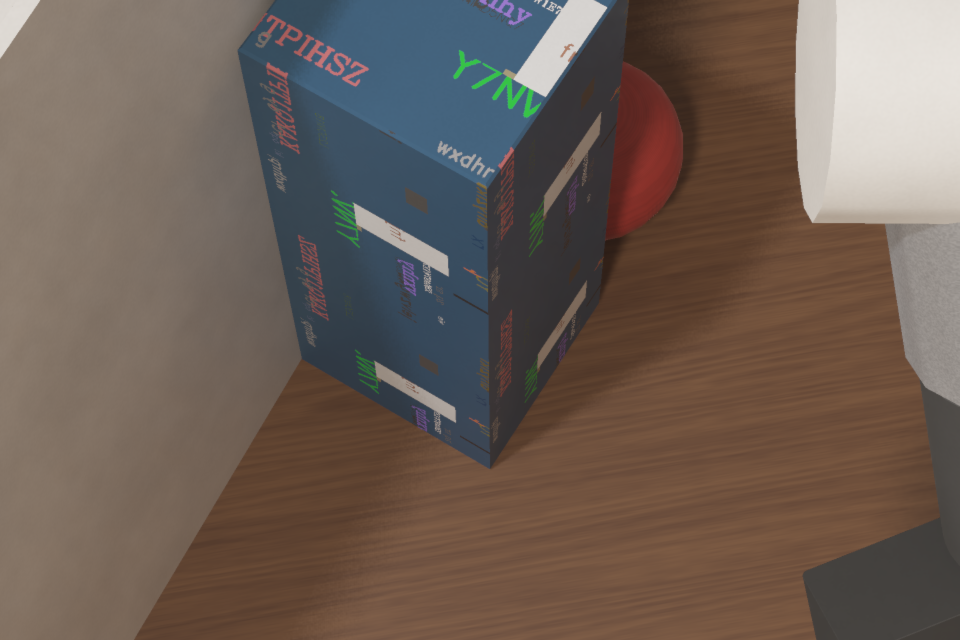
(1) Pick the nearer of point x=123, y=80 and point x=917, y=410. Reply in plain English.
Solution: When point x=123, y=80 and point x=917, y=410 are compared by distance to the camera, the closer is point x=123, y=80.
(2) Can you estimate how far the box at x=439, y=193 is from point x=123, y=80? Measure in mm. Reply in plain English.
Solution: The distance of point x=123, y=80 from the box at x=439, y=193 is about 93 millimetres.
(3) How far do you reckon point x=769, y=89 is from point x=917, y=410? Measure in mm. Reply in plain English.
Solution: The Euclidean distance from point x=769, y=89 to point x=917, y=410 measures 123 millimetres.
